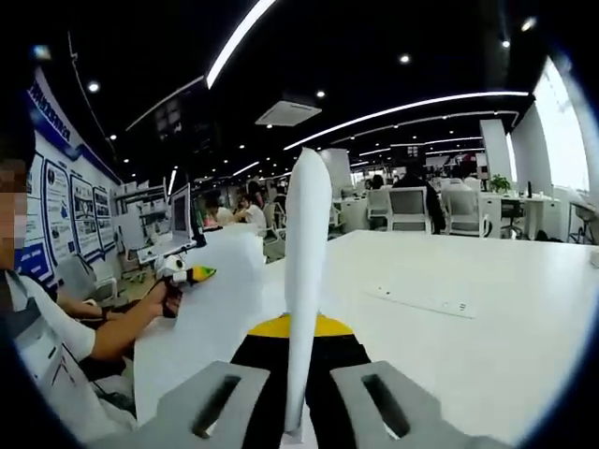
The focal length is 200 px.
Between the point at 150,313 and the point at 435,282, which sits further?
the point at 435,282

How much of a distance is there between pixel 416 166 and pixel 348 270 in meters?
2.689

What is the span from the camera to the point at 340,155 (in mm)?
5910

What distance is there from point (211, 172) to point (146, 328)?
19.063 feet

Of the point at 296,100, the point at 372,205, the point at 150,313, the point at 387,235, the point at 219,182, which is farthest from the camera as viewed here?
the point at 219,182

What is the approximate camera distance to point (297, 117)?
3.282 meters

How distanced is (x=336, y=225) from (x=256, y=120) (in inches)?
97.35

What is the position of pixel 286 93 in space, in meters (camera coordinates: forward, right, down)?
(2.679, -0.211, -2.196)

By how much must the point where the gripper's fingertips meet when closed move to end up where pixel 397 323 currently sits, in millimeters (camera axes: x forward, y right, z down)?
(195, 182, 135)

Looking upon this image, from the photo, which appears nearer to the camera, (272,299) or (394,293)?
(394,293)

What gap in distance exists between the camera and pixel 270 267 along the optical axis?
771mm

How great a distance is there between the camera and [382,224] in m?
3.643

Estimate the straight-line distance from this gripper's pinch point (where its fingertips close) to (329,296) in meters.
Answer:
0.388

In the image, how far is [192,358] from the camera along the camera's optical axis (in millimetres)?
278

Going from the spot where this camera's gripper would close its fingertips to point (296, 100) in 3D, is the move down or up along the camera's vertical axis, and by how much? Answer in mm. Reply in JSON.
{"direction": "up", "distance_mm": 2144}

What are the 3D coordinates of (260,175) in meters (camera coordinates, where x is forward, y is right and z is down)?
(5.526, -1.137, -1.512)

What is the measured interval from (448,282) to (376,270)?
0.786 feet

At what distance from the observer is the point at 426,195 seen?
161.6cm

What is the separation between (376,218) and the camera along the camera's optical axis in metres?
3.587

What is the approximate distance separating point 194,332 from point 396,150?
3.032m

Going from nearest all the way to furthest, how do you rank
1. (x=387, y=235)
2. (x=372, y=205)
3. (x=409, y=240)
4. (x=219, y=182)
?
(x=409, y=240)
(x=387, y=235)
(x=372, y=205)
(x=219, y=182)

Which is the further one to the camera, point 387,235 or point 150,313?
point 387,235

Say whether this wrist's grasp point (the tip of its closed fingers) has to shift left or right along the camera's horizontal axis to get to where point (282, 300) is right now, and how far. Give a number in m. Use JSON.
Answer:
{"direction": "left", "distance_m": 0.058}

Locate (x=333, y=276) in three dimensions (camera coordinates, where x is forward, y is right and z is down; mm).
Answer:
(604, 107, 155)

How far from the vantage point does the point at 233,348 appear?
1.014 ft

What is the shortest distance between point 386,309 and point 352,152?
6.441m

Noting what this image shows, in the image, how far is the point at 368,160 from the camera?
5.825 meters
